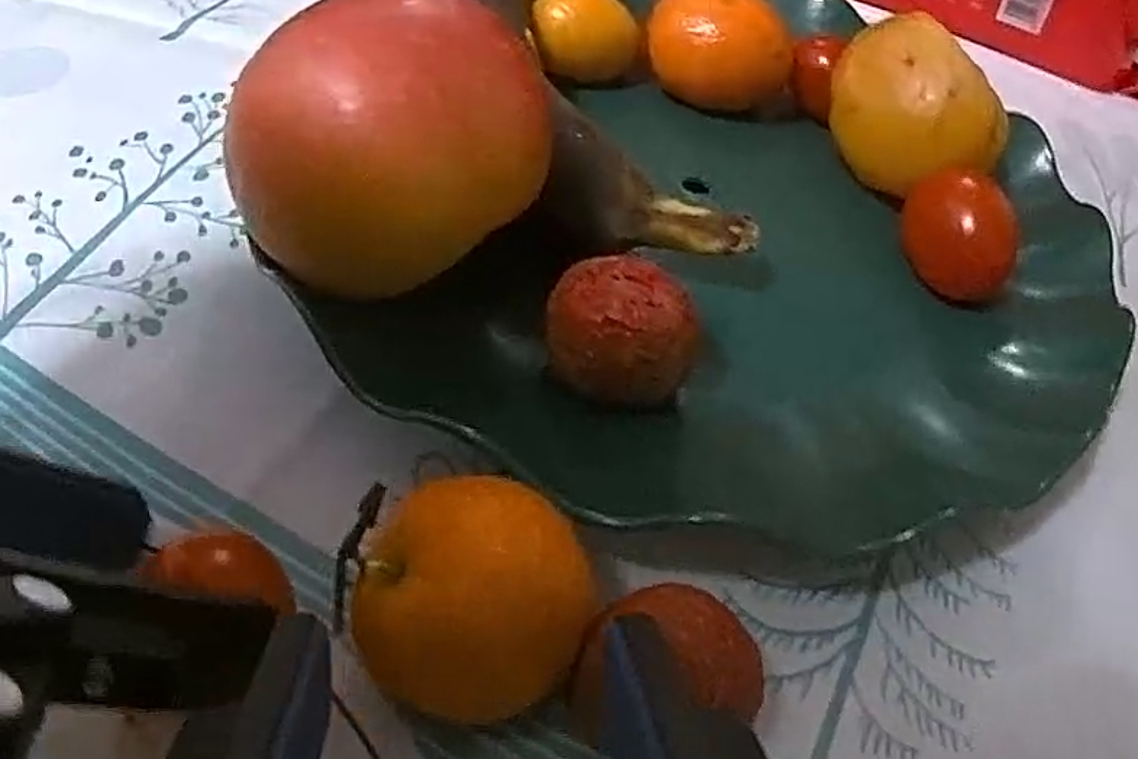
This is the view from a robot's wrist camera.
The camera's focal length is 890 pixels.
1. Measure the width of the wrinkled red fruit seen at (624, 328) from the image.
3 cm
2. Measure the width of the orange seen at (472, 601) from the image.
4 cm
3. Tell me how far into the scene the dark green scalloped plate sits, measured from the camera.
19 cm
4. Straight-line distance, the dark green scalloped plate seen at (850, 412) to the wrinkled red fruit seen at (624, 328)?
6 cm
